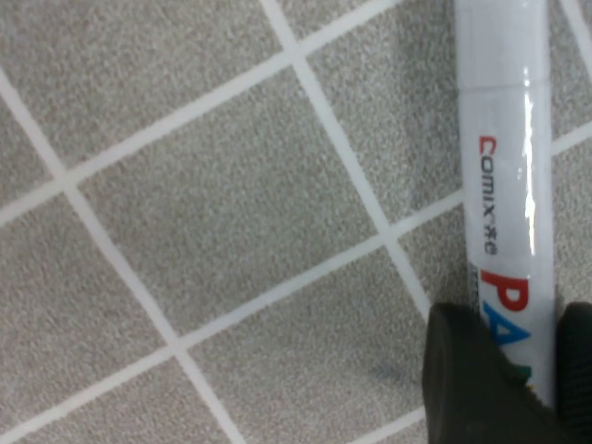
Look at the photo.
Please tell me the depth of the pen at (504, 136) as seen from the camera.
0.097 m.
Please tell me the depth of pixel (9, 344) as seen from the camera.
0.114 m.
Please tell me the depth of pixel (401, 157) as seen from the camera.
0.111 m.
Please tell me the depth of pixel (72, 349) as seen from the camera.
0.115 m.
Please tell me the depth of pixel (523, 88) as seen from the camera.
0.095 m.
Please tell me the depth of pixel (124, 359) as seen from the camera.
0.117 m.
